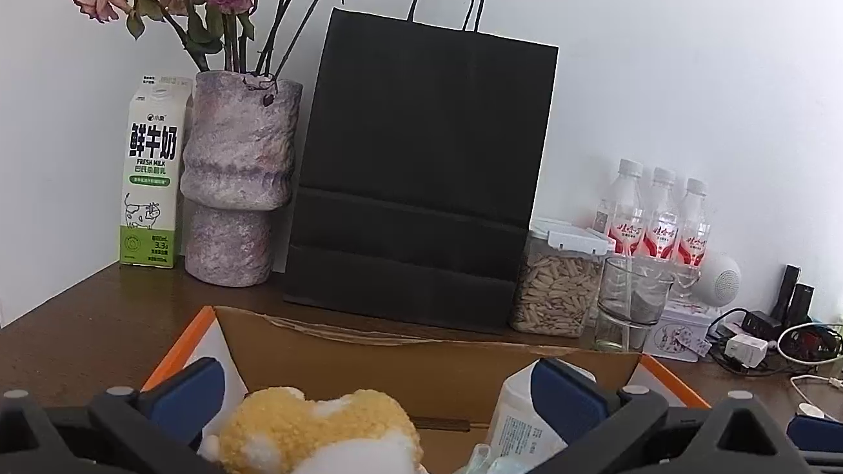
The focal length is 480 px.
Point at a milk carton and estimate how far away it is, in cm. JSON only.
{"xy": [158, 106], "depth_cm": 50.4}
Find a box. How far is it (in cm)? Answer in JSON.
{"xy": [678, 336], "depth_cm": 50.2}
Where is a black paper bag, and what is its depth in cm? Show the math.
Location: (427, 126)
Edge pixels: (392, 319), (445, 28)
Size in pixels = √((445 - 392)² + (319 - 28)²) = 296 px
Physical size ≈ 32.2 cm
Distance from the camera = focal length × physical size / size in pixels = 480 × 32.2 / 296 = 52.2 cm
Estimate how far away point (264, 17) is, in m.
0.515
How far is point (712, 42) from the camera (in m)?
0.549
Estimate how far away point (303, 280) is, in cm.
51.9
